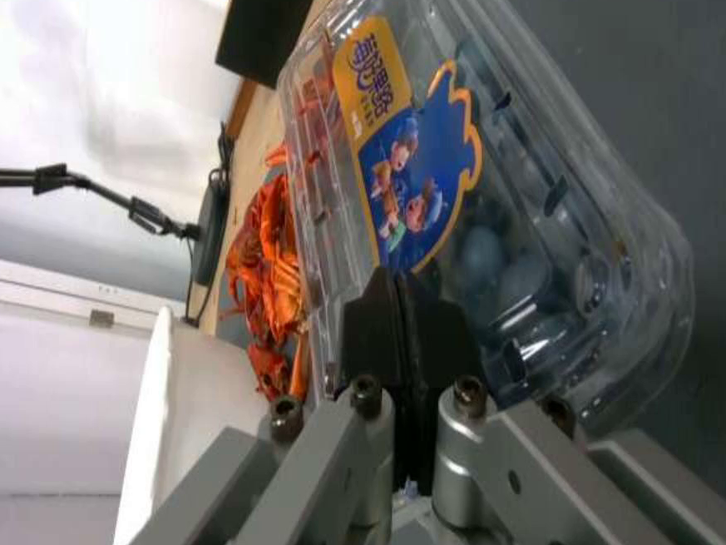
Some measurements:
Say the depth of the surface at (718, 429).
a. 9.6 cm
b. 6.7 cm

a. 9.6 cm

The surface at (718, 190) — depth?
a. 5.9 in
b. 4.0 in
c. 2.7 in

b. 4.0 in

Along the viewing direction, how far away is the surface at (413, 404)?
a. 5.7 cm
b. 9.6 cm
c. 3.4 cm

b. 9.6 cm

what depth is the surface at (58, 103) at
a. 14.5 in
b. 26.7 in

b. 26.7 in

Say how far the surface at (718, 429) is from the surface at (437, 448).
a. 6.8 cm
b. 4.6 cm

a. 6.8 cm

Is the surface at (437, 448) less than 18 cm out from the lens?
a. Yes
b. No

a. Yes

